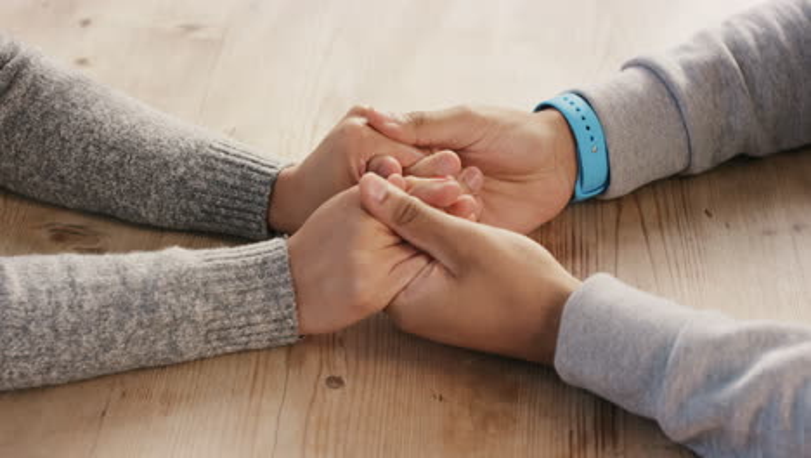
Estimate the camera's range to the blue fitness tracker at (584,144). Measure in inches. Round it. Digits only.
45

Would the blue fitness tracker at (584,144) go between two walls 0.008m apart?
no

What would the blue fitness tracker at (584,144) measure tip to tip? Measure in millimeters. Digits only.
75

